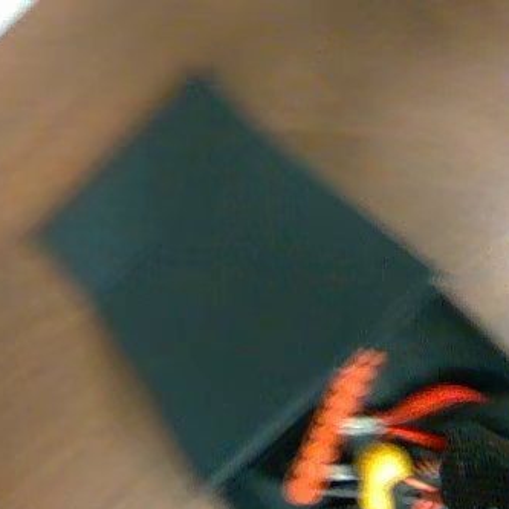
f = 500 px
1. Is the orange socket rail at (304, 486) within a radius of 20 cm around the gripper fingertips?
no
